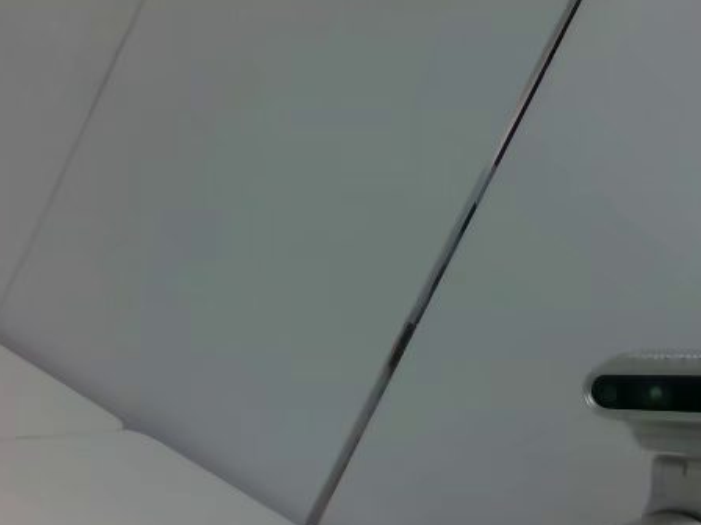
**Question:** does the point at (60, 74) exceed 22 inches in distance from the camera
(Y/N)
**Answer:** Y

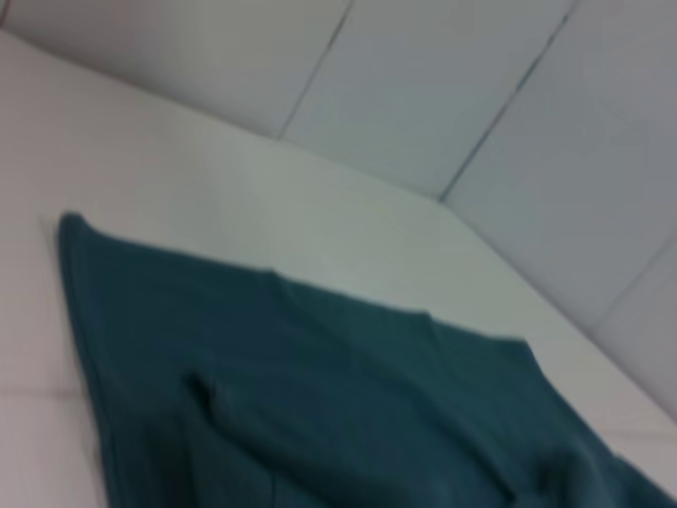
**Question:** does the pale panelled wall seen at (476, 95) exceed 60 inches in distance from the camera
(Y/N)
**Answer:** N

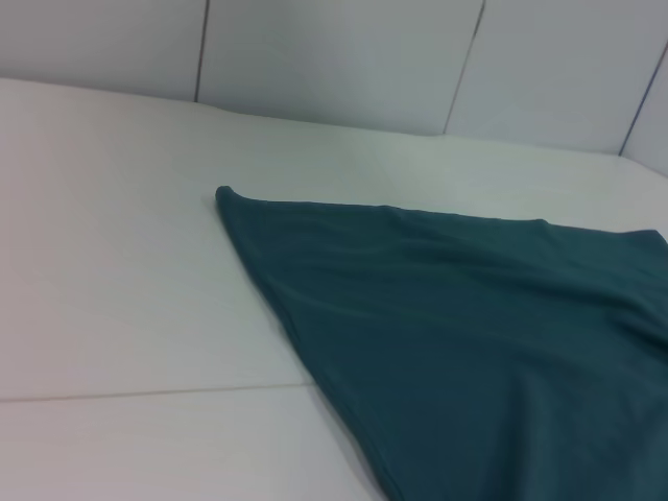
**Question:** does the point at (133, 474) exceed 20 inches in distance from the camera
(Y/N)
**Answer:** N

